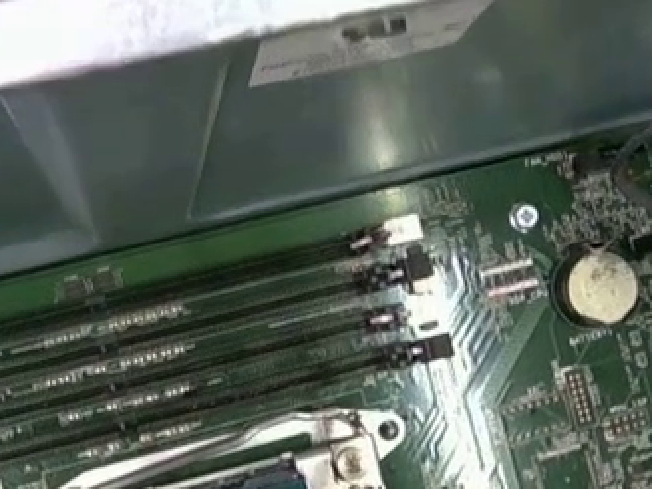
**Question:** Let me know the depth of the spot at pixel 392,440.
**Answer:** 21.0 cm.

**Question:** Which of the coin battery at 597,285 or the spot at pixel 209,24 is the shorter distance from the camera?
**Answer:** Closer: the spot at pixel 209,24

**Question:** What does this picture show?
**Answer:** It shows the inside of a computer, with a green circuit board that has memory slots, a round coin battery and part of a processor socket, next to a grey metal panel.

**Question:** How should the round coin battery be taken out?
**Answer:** Gently, with the power off.

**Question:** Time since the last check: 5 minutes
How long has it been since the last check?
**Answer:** 5 minutes

